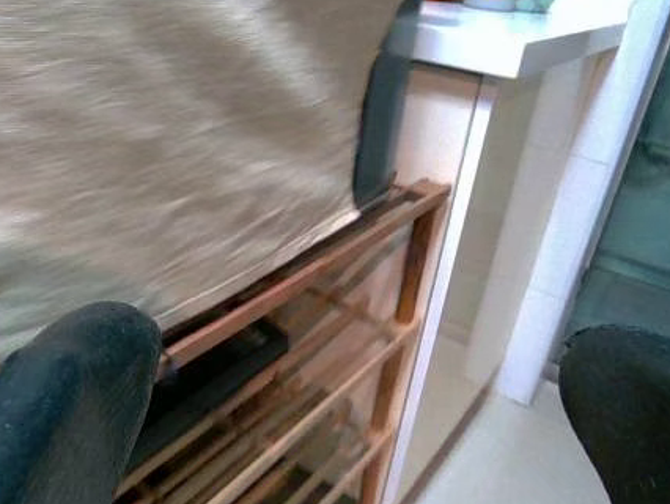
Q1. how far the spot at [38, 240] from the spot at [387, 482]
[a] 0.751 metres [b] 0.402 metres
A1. [a] 0.751 metres

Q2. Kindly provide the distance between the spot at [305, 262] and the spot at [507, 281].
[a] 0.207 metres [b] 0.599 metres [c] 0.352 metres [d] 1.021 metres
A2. [b] 0.599 metres

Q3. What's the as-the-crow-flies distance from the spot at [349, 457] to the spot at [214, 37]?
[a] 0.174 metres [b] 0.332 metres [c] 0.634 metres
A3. [c] 0.634 metres

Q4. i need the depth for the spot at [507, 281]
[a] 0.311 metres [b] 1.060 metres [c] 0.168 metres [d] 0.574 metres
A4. [b] 1.060 metres

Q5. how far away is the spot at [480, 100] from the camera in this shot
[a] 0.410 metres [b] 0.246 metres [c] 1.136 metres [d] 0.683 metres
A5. [d] 0.683 metres

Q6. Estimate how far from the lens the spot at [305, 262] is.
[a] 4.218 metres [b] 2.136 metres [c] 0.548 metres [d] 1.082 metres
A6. [c] 0.548 metres

